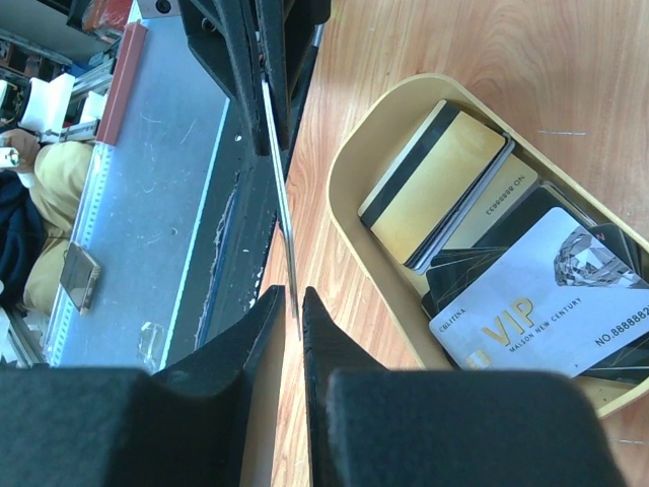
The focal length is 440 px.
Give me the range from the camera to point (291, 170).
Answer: about 0.370 meters
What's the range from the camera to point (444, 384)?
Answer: about 0.033 meters
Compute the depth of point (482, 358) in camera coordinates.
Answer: about 0.205 meters
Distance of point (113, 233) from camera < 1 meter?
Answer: yep
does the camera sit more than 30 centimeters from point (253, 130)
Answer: nope
